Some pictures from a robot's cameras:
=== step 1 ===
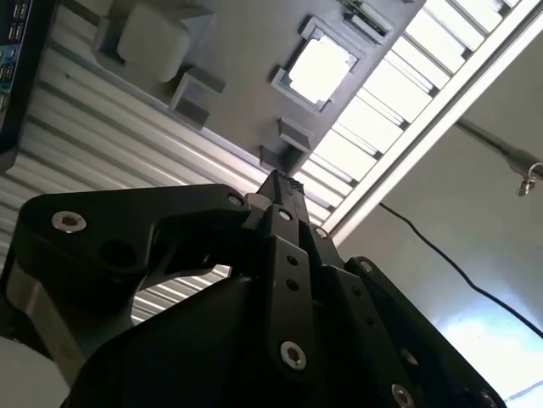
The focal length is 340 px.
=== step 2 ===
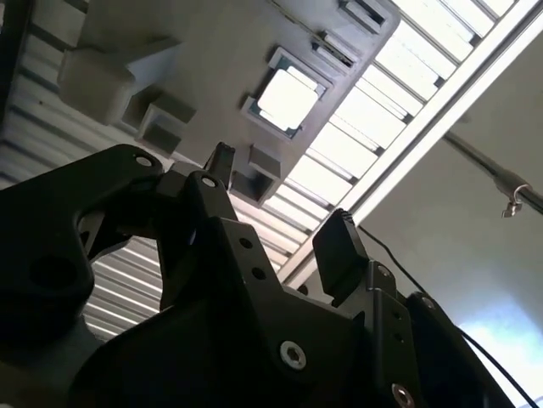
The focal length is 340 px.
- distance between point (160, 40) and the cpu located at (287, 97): 11.7 centimeters
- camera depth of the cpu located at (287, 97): 28.7 centimeters
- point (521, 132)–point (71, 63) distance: 145.3 centimeters
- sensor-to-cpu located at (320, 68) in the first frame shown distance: 28.8 centimeters
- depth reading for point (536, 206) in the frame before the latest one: 55.9 centimeters
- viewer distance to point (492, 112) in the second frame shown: 116.3 centimeters
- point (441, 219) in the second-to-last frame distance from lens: 53.1 centimeters
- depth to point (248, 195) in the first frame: 13.0 centimeters
